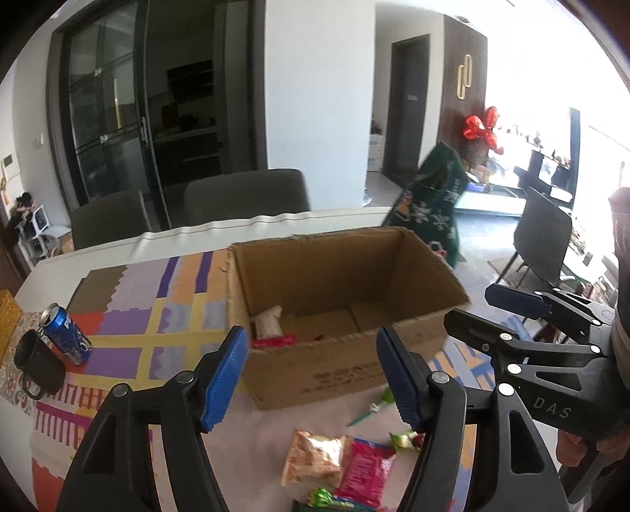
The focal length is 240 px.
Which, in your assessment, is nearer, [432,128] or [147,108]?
[147,108]

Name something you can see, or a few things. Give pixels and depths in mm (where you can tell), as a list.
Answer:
- blue can (65, 333)
- cardboard box (339, 366): 207 mm
- black mug (37, 364)
- table (126, 252): 524 mm

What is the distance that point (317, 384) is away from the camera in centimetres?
22.5

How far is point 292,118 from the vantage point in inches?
44.38

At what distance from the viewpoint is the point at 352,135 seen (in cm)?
124.8

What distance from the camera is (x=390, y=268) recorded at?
0.348 meters

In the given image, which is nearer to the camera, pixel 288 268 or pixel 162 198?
pixel 288 268

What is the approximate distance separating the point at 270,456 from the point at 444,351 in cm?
29.1

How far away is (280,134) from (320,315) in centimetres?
114.5

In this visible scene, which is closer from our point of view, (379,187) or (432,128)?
(432,128)

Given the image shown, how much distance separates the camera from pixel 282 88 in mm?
1002

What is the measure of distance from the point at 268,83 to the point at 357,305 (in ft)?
3.952

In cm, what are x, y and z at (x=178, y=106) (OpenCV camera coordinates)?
(-185.8, -225.2, 243.1)

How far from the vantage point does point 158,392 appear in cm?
6.7

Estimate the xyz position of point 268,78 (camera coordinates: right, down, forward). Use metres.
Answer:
(-0.224, -0.973, 0.951)

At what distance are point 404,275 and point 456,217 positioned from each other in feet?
8.389

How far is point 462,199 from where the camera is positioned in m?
2.039

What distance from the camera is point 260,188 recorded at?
655mm
